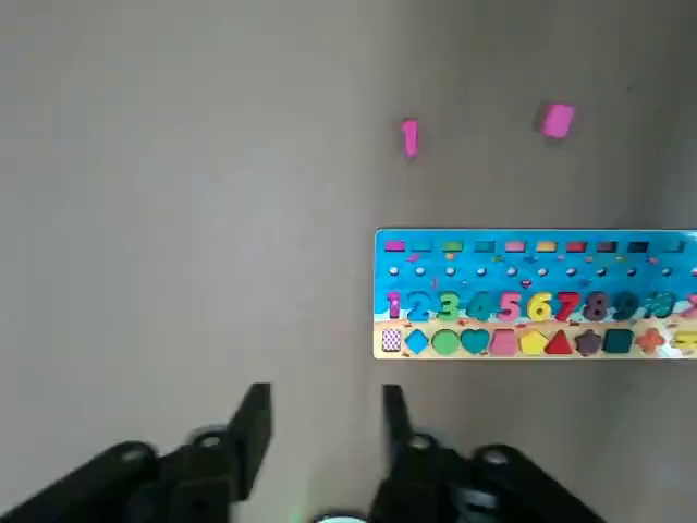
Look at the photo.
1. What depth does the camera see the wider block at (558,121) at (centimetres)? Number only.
46.0
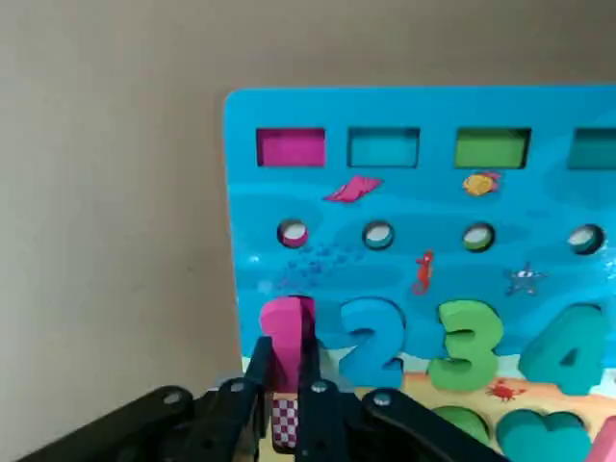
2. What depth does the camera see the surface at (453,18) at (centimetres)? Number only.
12.2
